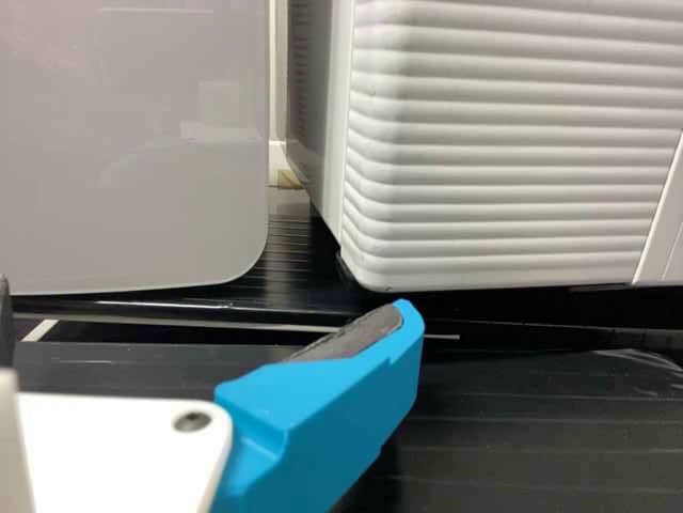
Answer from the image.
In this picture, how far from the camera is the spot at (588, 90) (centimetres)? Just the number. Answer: 21.9
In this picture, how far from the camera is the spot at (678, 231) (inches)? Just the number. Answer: 10.1
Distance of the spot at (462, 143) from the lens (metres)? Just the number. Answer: 0.221
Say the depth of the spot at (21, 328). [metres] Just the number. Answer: 0.288
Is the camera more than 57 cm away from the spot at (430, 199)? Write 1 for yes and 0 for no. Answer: 0
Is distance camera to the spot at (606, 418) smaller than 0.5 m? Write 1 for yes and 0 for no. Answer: 1
